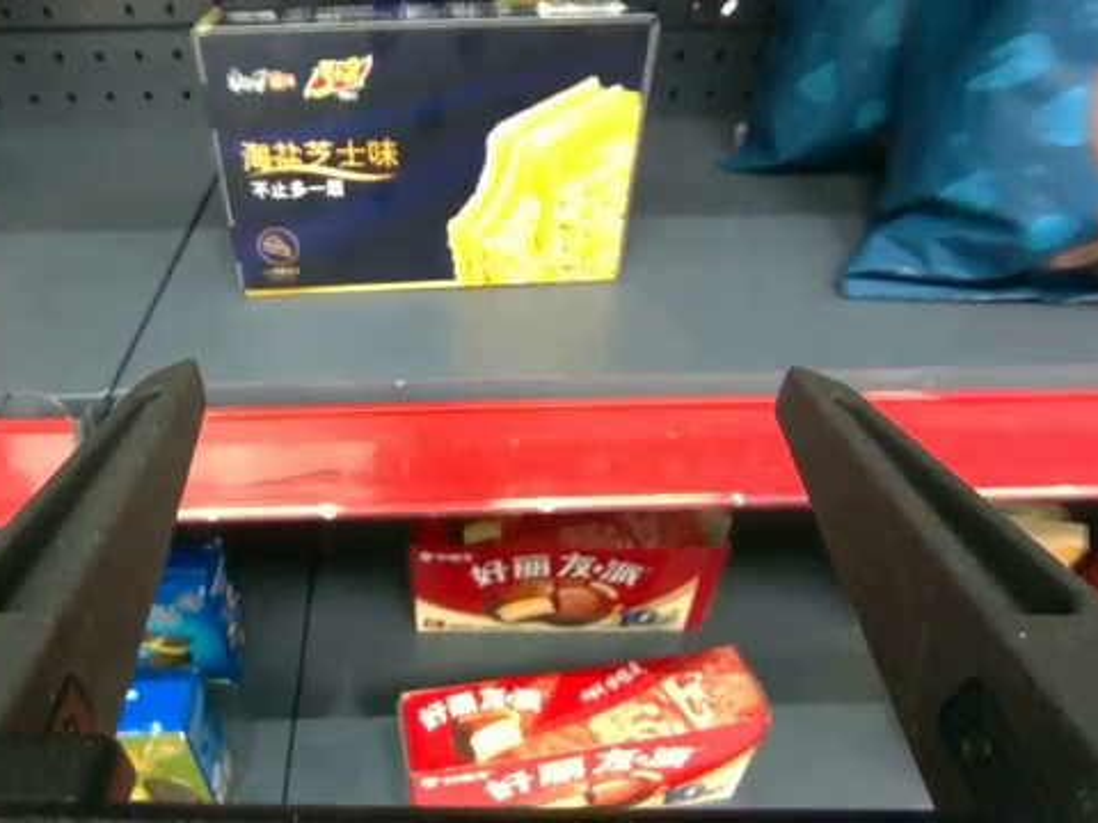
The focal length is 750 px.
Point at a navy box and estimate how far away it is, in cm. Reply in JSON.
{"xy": [428, 149], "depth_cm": 32.6}
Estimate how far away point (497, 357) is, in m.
0.313
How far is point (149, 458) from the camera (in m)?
0.100
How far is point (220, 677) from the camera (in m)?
0.682
